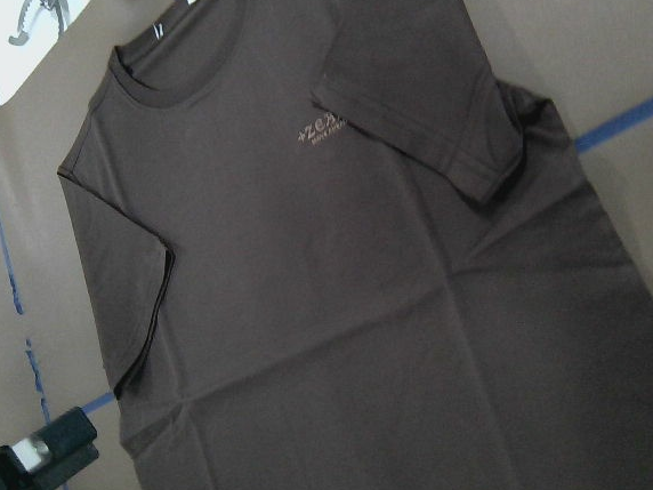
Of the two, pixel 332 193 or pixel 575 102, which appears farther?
pixel 332 193

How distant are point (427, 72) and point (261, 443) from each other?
0.320 metres

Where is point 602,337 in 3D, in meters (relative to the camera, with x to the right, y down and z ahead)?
(0.161, 0.054, 0.302)

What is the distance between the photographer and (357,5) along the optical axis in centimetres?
39.3

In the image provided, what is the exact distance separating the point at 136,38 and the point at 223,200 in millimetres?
207

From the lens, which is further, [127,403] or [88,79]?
[88,79]

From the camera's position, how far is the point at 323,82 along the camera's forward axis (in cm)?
40.8

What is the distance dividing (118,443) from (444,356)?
0.375 m

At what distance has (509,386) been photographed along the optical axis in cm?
33.0

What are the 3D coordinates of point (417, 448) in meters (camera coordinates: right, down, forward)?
(0.063, 0.141, 0.365)

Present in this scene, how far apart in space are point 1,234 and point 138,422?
1.090 ft

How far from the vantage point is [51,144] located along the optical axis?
622mm

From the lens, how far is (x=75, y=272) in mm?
593

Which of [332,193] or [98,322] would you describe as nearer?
[332,193]

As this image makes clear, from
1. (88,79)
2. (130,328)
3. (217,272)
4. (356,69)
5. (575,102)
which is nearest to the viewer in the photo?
(575,102)

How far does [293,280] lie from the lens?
0.426m

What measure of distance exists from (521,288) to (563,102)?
11.7 centimetres

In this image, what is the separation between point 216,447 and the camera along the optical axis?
47.1 centimetres

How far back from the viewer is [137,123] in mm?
537

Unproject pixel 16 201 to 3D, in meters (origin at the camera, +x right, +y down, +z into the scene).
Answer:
(-0.382, -0.054, 0.663)

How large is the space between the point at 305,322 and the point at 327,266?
1.94 inches

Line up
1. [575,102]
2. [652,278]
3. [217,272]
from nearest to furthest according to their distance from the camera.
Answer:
[652,278] < [575,102] < [217,272]

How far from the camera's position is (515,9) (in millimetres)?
333
